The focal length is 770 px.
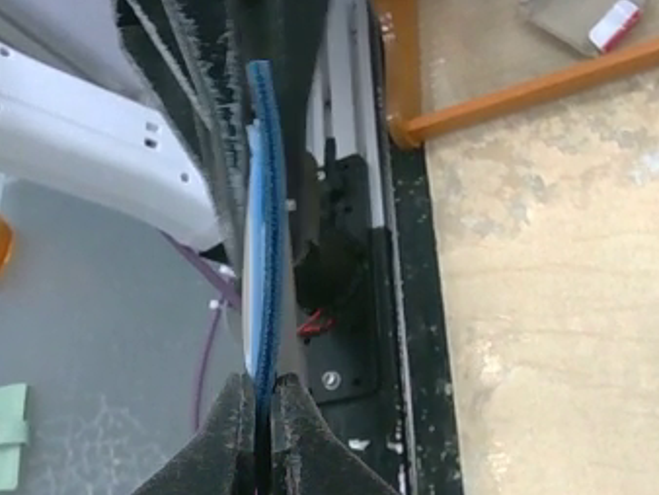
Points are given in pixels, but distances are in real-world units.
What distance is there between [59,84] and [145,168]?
0.203ft

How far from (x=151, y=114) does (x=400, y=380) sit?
249 mm

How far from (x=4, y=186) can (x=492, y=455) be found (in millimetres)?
696

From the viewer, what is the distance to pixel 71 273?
0.778 metres

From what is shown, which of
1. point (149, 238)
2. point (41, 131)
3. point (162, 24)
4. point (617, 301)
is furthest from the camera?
point (149, 238)

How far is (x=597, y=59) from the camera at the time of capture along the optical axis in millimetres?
522

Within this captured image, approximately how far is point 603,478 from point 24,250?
0.653 metres

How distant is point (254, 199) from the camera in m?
0.162

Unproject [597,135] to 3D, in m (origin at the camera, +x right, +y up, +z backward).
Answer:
(0.178, 0.074, -0.530)

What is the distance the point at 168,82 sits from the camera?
0.674ft

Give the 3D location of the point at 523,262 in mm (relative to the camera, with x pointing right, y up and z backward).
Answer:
(128, -10, -521)

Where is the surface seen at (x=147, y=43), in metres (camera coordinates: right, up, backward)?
(-0.049, 0.055, -0.207)

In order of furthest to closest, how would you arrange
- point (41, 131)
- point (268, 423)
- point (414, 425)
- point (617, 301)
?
point (414, 425), point (617, 301), point (41, 131), point (268, 423)

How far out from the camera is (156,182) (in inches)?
16.67

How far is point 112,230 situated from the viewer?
767mm

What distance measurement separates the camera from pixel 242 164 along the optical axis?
17.5cm

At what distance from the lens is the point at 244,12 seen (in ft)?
0.545

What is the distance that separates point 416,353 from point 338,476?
1.487 feet

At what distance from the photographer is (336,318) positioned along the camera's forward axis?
1.873ft

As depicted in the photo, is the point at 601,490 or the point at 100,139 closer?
the point at 100,139

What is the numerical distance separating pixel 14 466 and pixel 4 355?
0.458 ft

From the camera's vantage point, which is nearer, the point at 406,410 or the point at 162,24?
the point at 162,24

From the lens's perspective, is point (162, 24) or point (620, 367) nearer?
point (162, 24)
